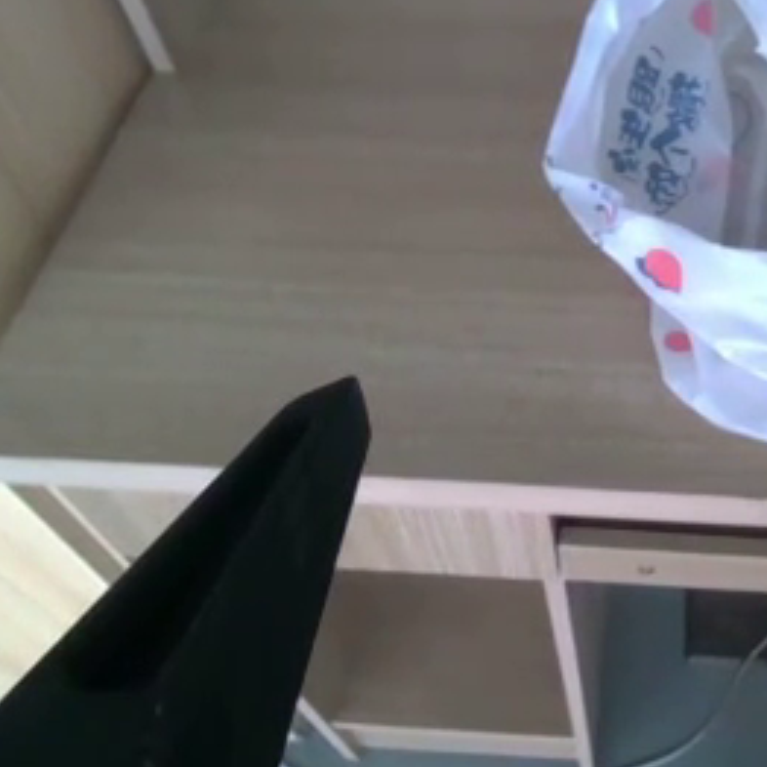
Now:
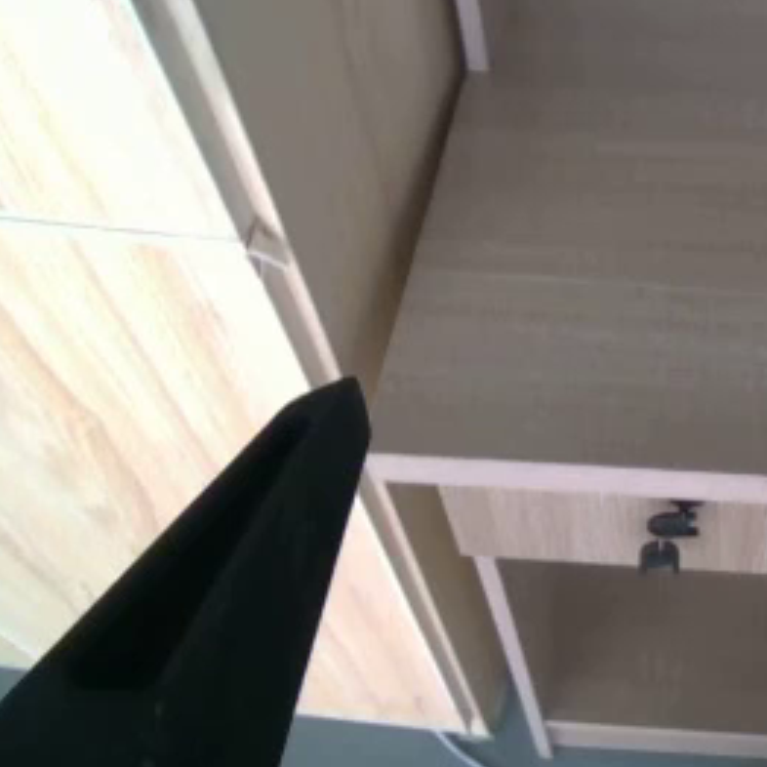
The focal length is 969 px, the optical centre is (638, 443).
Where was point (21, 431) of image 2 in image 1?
out of view
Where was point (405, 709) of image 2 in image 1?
hidden
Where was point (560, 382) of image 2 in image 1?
[158, 381]
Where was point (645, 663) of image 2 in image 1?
[442, 663]
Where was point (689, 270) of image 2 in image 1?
[320, 269]
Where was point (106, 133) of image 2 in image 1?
out of view
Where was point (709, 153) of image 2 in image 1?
[374, 152]
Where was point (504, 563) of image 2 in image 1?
hidden
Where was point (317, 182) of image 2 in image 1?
out of view
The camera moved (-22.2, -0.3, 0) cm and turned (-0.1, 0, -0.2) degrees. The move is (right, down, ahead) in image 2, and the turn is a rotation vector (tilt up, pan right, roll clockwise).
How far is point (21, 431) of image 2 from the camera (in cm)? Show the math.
Same point in image 1: out of view, so can't triangulate
Depth by eye ~ 60.7 cm
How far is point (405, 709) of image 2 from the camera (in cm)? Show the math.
Same point in image 1: hidden, so can't triangulate
Depth by eye ~ 99.7 cm
